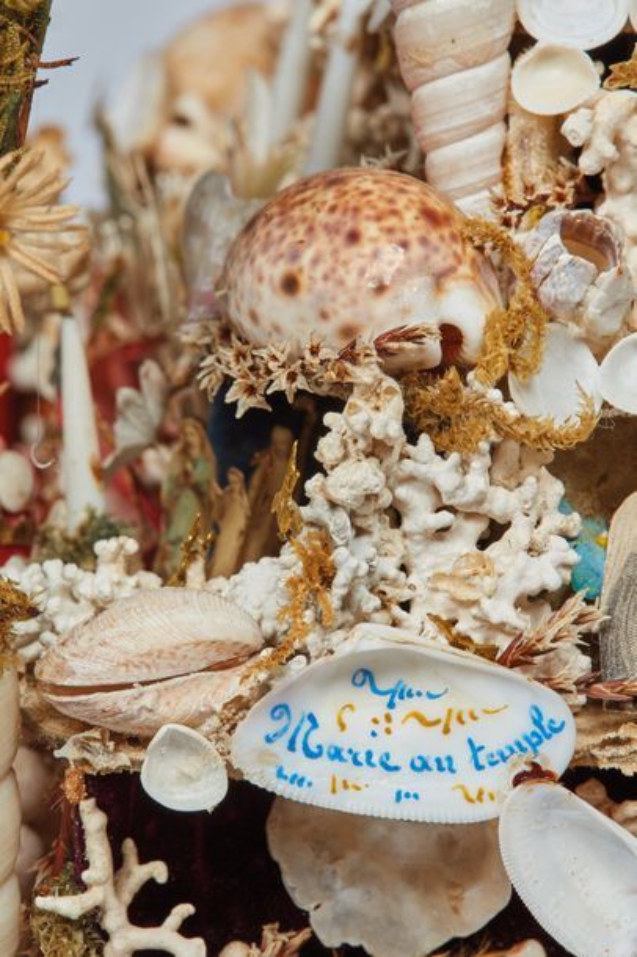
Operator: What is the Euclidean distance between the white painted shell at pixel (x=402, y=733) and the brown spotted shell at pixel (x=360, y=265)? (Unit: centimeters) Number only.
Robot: 9.7
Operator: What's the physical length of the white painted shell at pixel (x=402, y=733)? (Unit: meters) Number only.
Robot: 0.068
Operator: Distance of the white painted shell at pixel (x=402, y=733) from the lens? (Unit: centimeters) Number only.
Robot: 36.4
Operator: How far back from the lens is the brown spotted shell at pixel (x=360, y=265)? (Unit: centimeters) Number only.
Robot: 37.9
